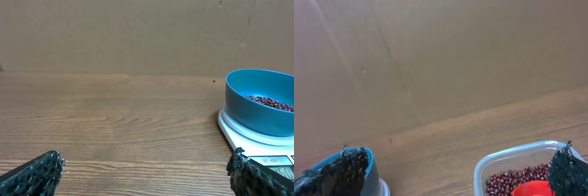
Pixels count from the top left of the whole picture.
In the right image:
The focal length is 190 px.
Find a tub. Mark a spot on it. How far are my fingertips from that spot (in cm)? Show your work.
Where the fingertips would meet: pixel (460, 159), depth ≈ 9.5 cm
Tub: pixel (510, 160), depth ≈ 31.8 cm
Ahead = object depth - fingertip depth = 31.8 - 9.5 = 22.3 cm
Right of the fingertips ≈ 8.3 cm
Down from the fingertips ≈ 8.4 cm
Straight-line distance = √(ahead² + right² + down²) = √(22.3² + 8.3² + 8.4²) = 25.2 cm
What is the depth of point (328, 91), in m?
0.583
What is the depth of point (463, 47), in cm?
52.8
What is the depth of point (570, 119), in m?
0.450
